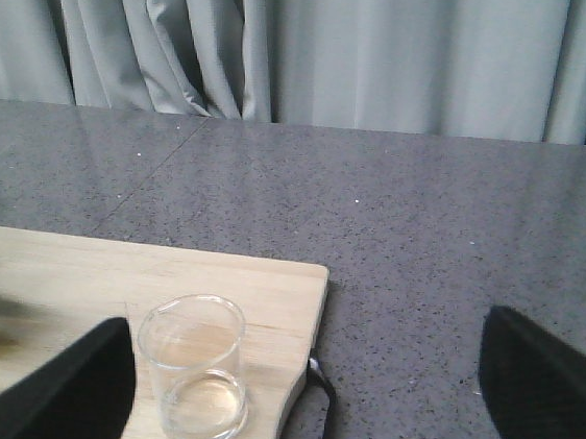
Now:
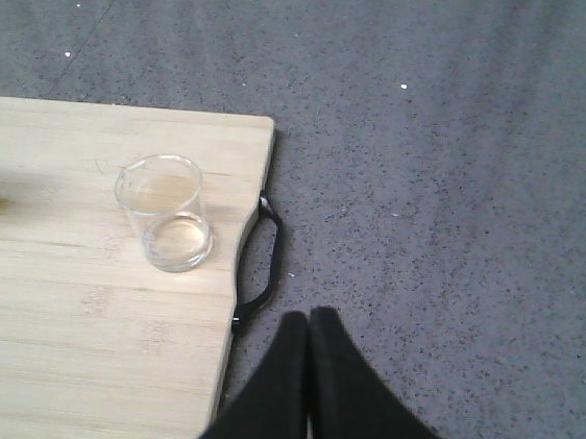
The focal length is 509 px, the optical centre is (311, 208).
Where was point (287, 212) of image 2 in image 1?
[341, 379]
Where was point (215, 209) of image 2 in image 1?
[255, 369]
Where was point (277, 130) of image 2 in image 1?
[331, 281]
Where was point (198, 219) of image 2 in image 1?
[233, 381]
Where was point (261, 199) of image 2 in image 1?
[310, 361]
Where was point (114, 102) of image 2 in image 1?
[157, 244]
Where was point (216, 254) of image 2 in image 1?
[250, 431]
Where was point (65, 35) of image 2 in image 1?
[120, 179]
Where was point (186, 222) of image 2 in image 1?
[218, 384]
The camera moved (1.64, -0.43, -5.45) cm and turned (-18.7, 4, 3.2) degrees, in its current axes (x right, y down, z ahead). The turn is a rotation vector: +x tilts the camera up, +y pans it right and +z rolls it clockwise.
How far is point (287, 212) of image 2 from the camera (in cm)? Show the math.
Same point in image 1: (341, 379)
Lens distortion: small
Corrected for the turn = (341, 379) rotated by (18.7, -4, -3.2) degrees = (309, 206)
Shift in x = 309 - 287 = 22 px
Pixels from centre = 309 - 311 = -2 px
Depth = (focal length * move right - pixels from centre * move ahead) / shift = (509 * 1.64 - (-2) * (-5.45)) / 22 = (834.76 - 10.9) / 22 = 823.86 / 22 = 37.4 cm
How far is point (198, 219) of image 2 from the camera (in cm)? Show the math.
Same point in image 1: (233, 381)
Lens distortion: small
Corrected for the turn = (233, 381) rotated by (18.7, -4, -3.2) degrees = (206, 214)
Shift in x = 206 - 198 = 8 px, too small to triangulate
Depth by eye ≈ 32.1 cm
